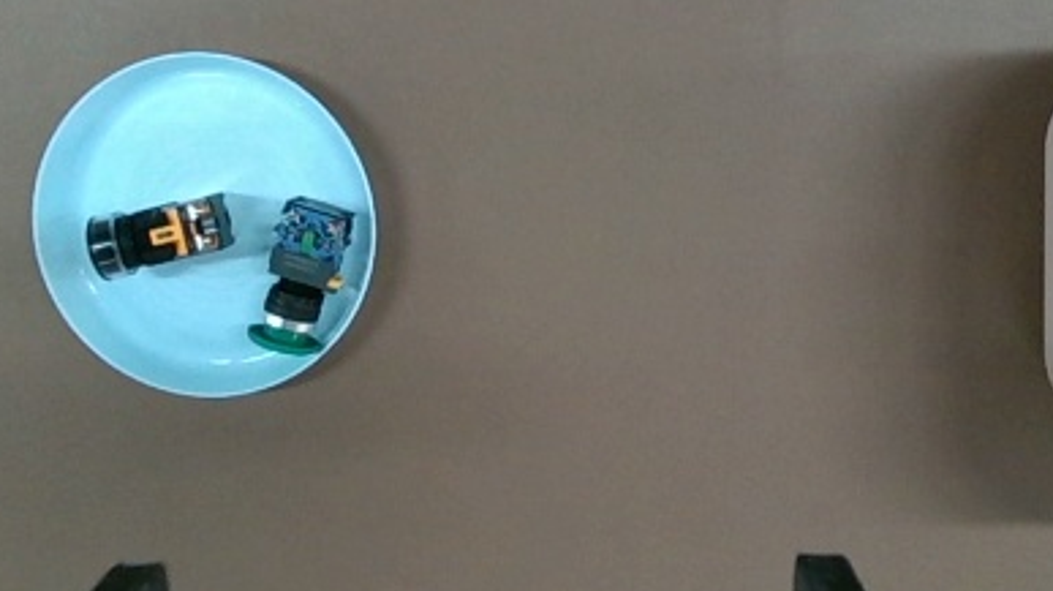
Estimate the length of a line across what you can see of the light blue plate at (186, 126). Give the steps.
Actual size ≈ 18.5 cm
Edges: (87, 343), (323, 106)
Size in pixels = sqrt((323 - 87)^2 + (343 - 106)^2) = 334 px
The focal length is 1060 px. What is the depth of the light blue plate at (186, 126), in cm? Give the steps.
Depth = focal length * actual size / size in pixels = 1060 * 18.5 / 334 = 58.7 cm
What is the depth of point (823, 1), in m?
0.549
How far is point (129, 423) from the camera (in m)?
0.592
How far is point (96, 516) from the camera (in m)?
0.599
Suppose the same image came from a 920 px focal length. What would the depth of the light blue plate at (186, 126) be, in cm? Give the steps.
Depth = focal length * actual size / size in pixels = 920 * 18.5 / 334 = 51.0 cm
